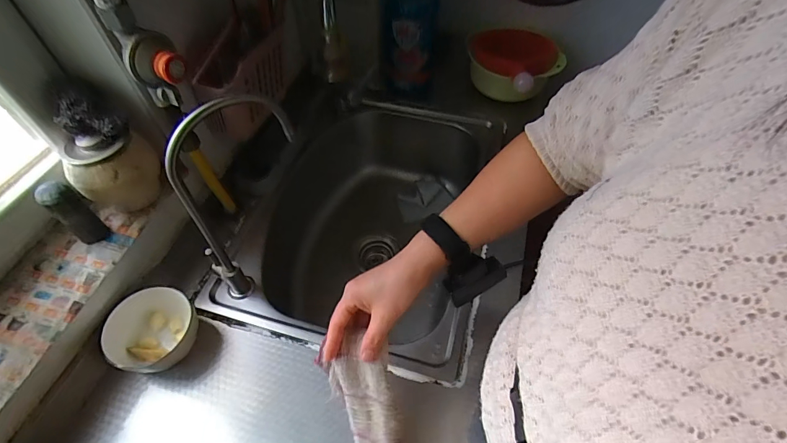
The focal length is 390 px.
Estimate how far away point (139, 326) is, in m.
0.525
